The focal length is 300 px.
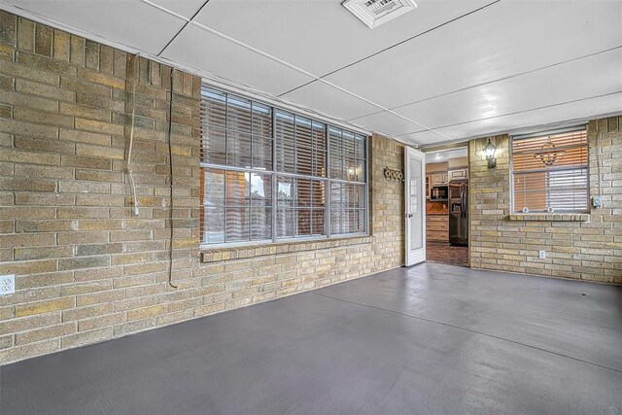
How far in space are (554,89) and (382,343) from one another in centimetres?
343

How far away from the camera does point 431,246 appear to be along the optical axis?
9102 mm

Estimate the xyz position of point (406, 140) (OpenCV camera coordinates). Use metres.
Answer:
(1.87, -1.31, 5.84)

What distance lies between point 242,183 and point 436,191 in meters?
8.31

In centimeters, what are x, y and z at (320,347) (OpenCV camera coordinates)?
(7, 109, 233)

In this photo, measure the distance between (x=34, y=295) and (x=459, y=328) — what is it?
11.2 ft

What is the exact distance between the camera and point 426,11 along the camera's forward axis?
6.81ft

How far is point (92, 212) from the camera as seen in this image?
2.38m

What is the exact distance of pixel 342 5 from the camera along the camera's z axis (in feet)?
6.66

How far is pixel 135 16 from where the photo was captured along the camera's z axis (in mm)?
2137

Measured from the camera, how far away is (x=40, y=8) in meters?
2.04

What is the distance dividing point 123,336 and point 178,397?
1.12 m

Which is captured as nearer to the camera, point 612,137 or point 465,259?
point 612,137

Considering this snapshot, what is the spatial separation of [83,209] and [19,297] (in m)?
0.71

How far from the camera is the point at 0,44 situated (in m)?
2.04

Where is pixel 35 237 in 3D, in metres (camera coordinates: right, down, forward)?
(-1.97, 0.22, 2.14)

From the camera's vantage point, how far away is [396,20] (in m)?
2.19

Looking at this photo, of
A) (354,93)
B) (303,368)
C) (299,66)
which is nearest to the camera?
(303,368)

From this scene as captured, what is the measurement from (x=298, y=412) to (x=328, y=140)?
143 inches

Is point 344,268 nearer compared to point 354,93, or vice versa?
point 354,93

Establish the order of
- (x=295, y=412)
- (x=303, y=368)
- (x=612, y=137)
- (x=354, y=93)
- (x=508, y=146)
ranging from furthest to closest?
(x=508, y=146)
(x=612, y=137)
(x=354, y=93)
(x=303, y=368)
(x=295, y=412)

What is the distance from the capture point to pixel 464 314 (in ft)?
10.2

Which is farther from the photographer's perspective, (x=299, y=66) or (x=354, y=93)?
(x=354, y=93)
